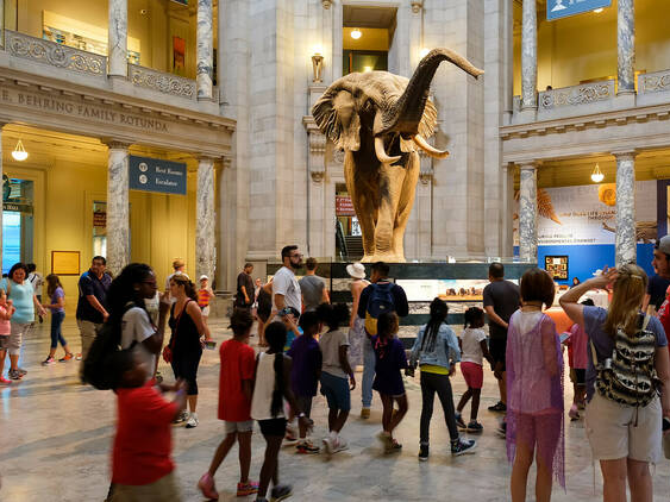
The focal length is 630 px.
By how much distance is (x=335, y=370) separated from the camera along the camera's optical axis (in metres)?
5.48

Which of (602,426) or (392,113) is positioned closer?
(602,426)

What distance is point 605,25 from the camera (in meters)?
23.5

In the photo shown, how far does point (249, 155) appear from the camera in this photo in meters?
20.0

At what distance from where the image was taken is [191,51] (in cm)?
2600

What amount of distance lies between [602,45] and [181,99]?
629 inches

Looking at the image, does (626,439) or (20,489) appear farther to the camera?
(20,489)

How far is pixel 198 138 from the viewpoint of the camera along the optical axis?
1913 centimetres

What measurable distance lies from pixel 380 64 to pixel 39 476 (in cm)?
2129

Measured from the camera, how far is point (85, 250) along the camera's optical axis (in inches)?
925

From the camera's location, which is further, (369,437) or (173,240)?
(173,240)

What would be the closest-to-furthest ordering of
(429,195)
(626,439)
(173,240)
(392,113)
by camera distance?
(626,439), (392,113), (429,195), (173,240)

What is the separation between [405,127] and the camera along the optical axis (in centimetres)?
897

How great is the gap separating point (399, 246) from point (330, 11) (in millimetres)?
11951

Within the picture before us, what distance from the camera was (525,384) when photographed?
3.48 m

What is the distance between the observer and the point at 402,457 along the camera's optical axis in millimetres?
5052

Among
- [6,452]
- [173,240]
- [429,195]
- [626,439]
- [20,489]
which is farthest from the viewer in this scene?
[173,240]

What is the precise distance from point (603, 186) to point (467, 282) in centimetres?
1273

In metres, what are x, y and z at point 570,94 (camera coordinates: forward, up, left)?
(19.24, 4.90, -7.38)

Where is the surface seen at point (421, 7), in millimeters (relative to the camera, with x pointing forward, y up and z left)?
(19738, 7720, -2760)

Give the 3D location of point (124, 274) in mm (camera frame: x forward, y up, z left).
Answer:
(4223, -153, 1389)

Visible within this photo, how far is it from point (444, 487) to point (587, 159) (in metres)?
21.3

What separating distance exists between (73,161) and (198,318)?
19.6m
